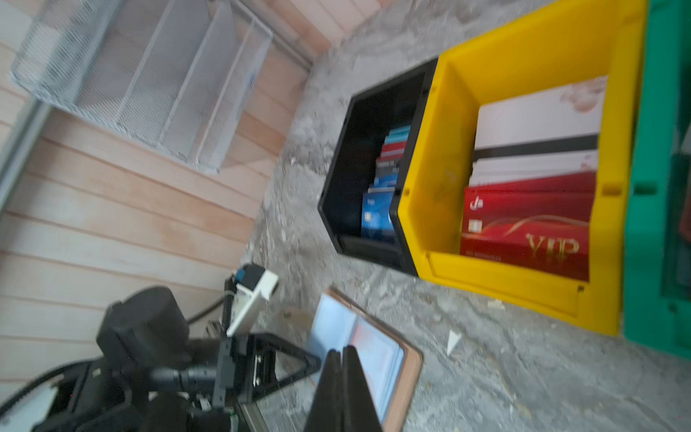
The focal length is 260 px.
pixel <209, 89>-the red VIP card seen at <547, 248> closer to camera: The red VIP card seen at <547, 248>.
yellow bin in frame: 1.
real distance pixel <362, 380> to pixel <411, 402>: 20.6 cm.
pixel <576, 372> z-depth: 16.7 cm.
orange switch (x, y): Not in this picture.
